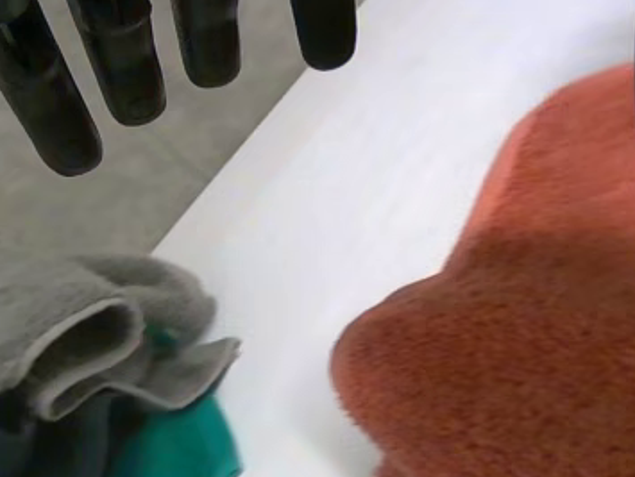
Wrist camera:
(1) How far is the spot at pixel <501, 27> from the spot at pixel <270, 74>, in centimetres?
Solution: Measured point to point, the spot at pixel <501, 27> and the spot at pixel <270, 74> are 34.5 centimetres apart.
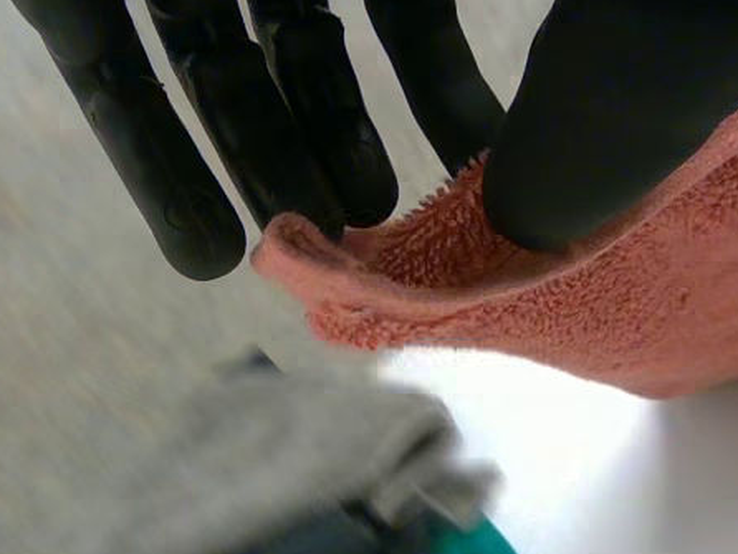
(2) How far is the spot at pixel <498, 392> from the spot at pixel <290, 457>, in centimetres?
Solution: Measured point to point, the spot at pixel <498, 392> and the spot at pixel <290, 457> are 21.2 centimetres apart.
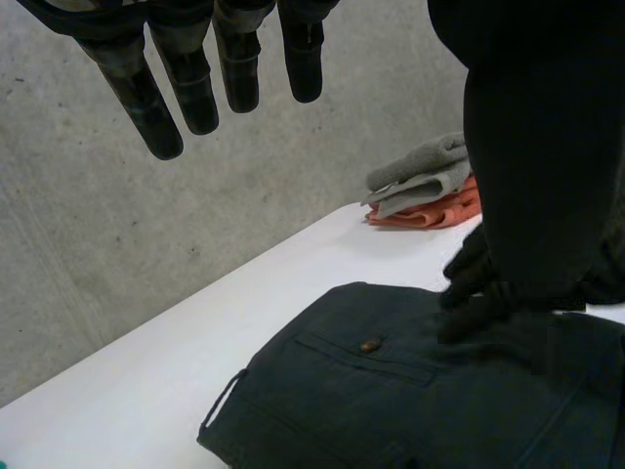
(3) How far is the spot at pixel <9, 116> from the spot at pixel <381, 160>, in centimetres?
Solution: Measured point to point, the spot at pixel <9, 116> and the spot at pixel <381, 160> are 86.6 centimetres apart.
